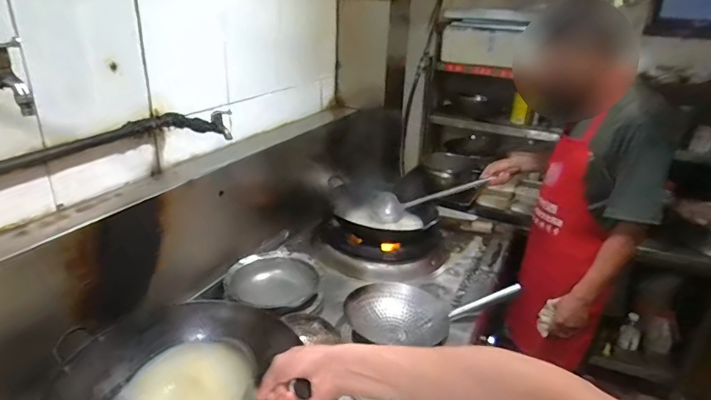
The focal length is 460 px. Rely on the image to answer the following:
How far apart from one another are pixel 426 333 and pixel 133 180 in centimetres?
91.3

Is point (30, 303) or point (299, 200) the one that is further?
point (299, 200)

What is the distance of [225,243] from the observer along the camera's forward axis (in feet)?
5.198

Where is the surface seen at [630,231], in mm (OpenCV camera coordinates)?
(885, 101, 1477)

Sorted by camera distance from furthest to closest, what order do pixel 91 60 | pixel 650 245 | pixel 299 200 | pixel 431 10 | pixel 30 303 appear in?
pixel 431 10, pixel 650 245, pixel 299 200, pixel 91 60, pixel 30 303

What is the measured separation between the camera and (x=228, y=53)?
4.724 feet

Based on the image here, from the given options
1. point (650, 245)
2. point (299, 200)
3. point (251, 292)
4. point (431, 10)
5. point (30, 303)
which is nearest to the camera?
point (30, 303)

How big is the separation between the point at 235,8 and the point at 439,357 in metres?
1.291

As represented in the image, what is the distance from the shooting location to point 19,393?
2.843 feet

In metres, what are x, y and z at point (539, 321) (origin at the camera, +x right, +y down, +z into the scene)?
(0.599, 0.393, 1.492)

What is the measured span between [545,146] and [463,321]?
1.542 metres

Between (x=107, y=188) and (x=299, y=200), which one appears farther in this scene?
(x=299, y=200)

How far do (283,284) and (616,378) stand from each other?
2.008 m

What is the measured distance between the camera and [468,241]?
2.012m

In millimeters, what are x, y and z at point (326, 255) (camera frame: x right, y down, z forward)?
(-107, 206, 1693)

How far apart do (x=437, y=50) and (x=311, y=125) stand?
1.187 m

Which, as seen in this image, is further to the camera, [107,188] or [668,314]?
[668,314]

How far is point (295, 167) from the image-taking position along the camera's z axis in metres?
1.756

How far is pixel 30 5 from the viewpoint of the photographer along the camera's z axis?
2.981 feet

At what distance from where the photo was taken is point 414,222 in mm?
1970

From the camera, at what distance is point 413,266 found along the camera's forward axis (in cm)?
166.6

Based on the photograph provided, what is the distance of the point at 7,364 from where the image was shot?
860 mm

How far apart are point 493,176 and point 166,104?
1.339m
